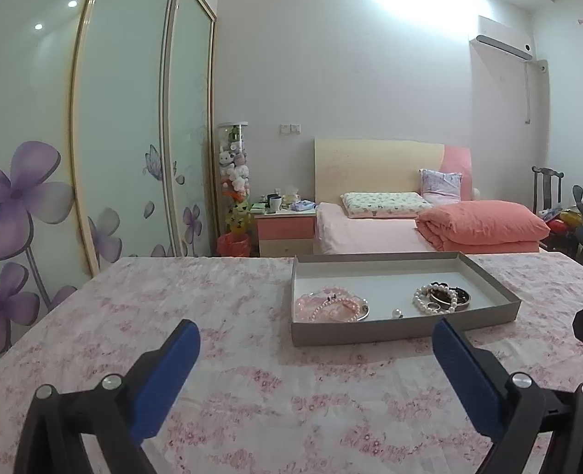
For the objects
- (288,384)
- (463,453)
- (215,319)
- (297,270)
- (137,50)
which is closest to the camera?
(463,453)

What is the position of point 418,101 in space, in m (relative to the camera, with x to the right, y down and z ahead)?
(1.138, -1.266, 2.193)

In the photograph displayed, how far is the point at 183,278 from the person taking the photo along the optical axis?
51.3 centimetres

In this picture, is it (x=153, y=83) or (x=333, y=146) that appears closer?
(x=153, y=83)

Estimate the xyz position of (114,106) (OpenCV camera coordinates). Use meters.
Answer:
(-0.819, -0.590, 1.000)

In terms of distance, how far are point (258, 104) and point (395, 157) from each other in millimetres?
1286

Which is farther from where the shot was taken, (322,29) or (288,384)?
(322,29)

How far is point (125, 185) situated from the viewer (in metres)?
1.181

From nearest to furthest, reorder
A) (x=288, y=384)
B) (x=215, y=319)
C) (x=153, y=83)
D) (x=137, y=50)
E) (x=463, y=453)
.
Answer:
(x=463, y=453) < (x=288, y=384) < (x=215, y=319) < (x=137, y=50) < (x=153, y=83)

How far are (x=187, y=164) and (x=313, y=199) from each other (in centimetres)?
113.1

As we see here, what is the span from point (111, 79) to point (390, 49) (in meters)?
2.286

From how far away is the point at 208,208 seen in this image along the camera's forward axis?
2.359m

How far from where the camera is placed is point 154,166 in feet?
4.775

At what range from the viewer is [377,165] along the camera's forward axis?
7.626ft

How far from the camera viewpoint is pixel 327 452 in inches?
7.20

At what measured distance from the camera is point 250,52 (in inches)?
83.86

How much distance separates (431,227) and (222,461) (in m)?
1.639

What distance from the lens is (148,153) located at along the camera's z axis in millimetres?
1374

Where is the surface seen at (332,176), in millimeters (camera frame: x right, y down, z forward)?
(349, -519, 2364)

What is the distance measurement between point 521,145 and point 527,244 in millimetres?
1909

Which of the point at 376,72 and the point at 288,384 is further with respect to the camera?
the point at 376,72

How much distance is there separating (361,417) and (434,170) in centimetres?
254.2

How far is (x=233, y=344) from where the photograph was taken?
33.0cm
